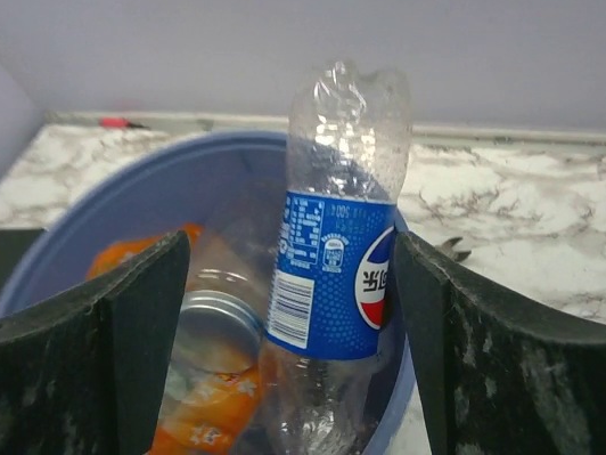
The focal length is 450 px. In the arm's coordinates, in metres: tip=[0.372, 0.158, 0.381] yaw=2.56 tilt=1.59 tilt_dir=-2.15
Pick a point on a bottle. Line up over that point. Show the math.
Bottle: at (347, 146)
Spot straight below the gripper: (329, 334)
Offset right in the picture ≈ 0.020 m
Offset up in the picture ≈ 0.066 m
Picture right, in the arm's axes = (cos(yaw), sin(yaw)) = (cos(2.56), sin(2.56)) = (-0.836, 0.549)
Picture up, in the arm's axes = (-sin(yaw), cos(yaw)) = (-0.549, -0.836)
Move = offset right * picture right + offset up * picture up = 0.020 * (-0.836, 0.549) + 0.066 * (-0.549, -0.836) = (-0.053, -0.044) m
New position = tip + move = (0.372, 0.158) + (-0.053, -0.044) = (0.319, 0.114) m
Distance to move = sqrt((-0.053)^2 + (-0.044)^2) = 0.069 m
Lined up before moving (within 0.02 m)? 0.069 >= 0.02, so no
